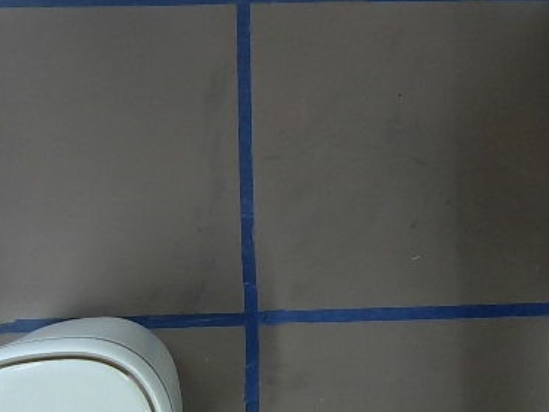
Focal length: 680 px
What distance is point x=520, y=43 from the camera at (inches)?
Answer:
About 20.7 inches
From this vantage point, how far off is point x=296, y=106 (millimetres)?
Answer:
About 512 millimetres
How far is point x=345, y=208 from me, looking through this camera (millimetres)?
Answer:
About 514 millimetres
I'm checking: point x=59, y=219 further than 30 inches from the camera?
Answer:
No
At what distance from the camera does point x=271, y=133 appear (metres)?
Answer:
About 0.511 metres
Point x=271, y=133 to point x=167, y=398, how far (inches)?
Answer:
About 8.6 inches
